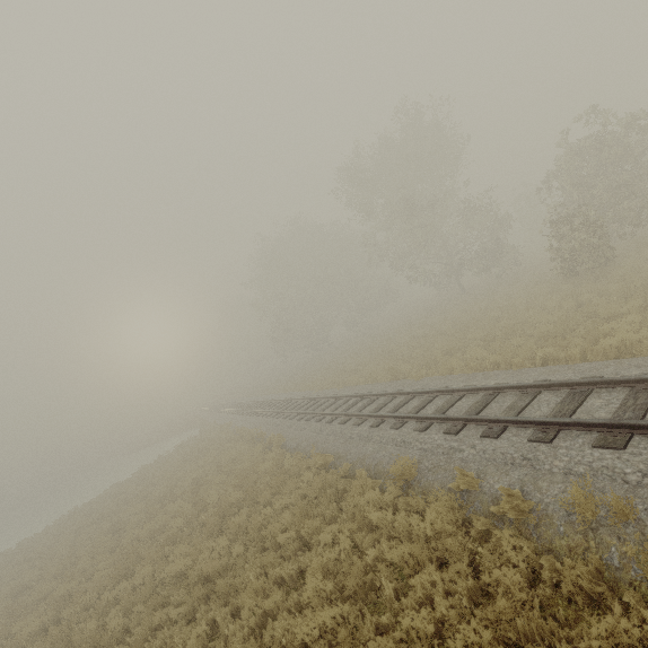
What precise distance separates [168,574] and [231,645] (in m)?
5.04

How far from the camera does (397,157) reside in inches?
1225

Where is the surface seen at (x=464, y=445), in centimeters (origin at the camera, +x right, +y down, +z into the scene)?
(327, 280, 837)

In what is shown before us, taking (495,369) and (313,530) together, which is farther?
(495,369)

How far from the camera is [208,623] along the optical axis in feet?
26.5

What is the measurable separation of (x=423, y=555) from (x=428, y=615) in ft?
2.68

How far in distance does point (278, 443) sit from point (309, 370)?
2120 cm

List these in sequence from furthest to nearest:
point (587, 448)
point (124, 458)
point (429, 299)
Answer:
point (124, 458), point (429, 299), point (587, 448)

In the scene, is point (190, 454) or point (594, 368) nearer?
point (594, 368)

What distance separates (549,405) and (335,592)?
5849 millimetres

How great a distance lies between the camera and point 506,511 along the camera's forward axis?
6147 millimetres

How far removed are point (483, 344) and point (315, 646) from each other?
41.3 ft

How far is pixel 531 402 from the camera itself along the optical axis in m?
8.52

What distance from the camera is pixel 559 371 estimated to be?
953 centimetres

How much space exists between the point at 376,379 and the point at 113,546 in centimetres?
1416

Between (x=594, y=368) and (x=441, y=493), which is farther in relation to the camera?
(x=594, y=368)

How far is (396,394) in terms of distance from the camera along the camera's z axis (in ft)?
46.3

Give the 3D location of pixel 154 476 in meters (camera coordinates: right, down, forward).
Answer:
(-12.00, 10.80, 26.47)

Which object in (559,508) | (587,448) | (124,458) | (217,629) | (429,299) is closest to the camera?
(559,508)

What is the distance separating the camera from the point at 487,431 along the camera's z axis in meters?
8.24
